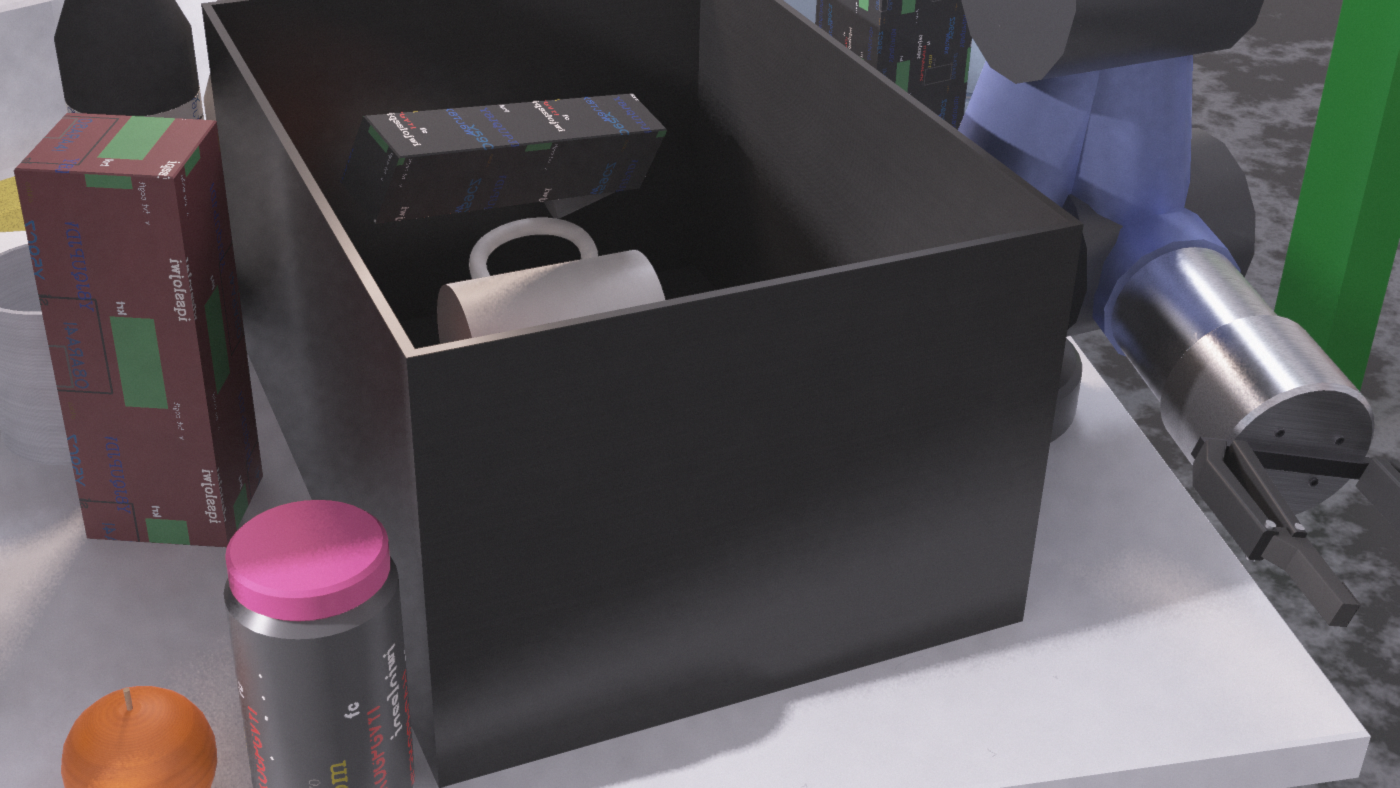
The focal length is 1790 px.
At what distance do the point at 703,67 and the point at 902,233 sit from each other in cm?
25.0

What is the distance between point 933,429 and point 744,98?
0.335m

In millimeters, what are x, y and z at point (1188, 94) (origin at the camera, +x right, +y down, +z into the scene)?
(242, -149, 890)

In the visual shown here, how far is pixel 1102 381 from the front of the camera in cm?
108.4

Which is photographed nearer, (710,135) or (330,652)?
(330,652)

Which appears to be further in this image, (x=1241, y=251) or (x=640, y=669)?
(x=1241, y=251)

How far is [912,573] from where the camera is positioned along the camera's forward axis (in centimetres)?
83.9

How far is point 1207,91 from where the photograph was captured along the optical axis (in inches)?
119.57

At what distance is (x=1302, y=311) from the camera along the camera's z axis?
2.126 metres

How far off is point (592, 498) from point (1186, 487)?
144.1 centimetres

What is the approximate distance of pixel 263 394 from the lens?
1050mm

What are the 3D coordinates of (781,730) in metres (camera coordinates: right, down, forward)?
(0.037, 0.154, 0.820)

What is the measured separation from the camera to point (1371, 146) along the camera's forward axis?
195.2 centimetres

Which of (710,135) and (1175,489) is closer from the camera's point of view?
(1175,489)

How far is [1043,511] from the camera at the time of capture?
96.9cm

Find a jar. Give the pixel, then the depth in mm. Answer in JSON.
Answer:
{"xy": [319, 649], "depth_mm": 695}

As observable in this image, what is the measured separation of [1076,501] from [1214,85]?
226.5 centimetres

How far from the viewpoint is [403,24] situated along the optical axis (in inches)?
40.25
